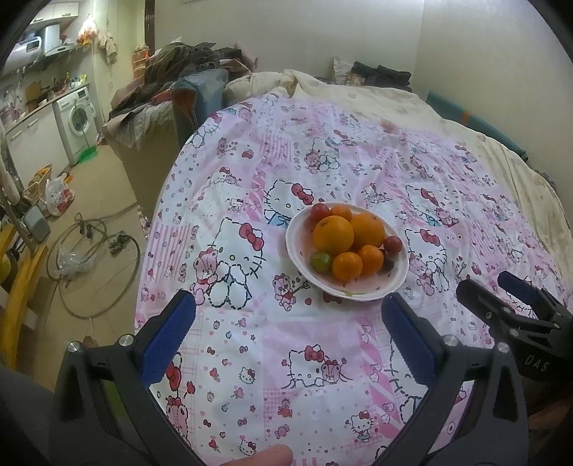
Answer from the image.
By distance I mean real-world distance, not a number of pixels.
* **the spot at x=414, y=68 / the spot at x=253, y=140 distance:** 1.817 m.
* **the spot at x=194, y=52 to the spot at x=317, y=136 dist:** 0.641 m.
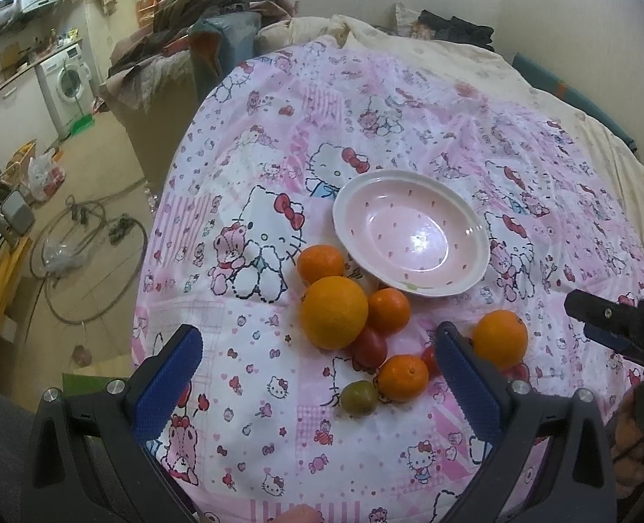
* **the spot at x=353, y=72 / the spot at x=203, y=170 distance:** 0.458 m.
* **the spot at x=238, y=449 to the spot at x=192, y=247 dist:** 0.218 m.
